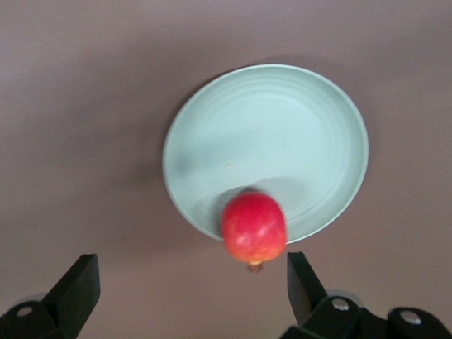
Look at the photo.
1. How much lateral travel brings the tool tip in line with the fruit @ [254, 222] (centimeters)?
To line the gripper up with the fruit @ [254, 222], it needs to move 5.6cm to the right.
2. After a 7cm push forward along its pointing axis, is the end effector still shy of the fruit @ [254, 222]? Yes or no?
yes
